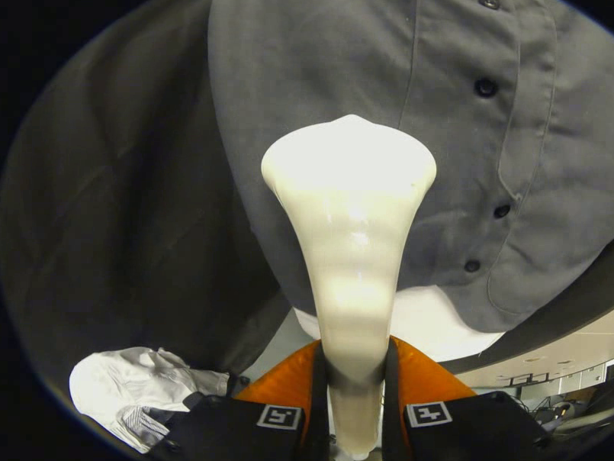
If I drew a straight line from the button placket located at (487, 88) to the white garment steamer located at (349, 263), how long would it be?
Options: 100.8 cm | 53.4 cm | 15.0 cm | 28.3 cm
15.0 cm
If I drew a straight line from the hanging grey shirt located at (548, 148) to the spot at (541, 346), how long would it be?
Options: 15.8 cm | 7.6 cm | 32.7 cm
32.7 cm
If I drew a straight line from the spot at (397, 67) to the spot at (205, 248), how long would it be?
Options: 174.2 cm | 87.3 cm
87.3 cm
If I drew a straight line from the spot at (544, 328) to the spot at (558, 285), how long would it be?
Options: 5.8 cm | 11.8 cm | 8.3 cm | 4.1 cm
11.8 cm
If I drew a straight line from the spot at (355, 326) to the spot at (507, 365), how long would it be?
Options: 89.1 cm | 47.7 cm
47.7 cm
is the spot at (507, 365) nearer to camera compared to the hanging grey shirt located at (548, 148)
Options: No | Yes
No
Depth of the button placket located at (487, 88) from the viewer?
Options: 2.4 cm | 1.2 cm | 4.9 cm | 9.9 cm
9.9 cm
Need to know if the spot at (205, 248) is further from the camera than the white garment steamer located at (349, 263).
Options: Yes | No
Yes
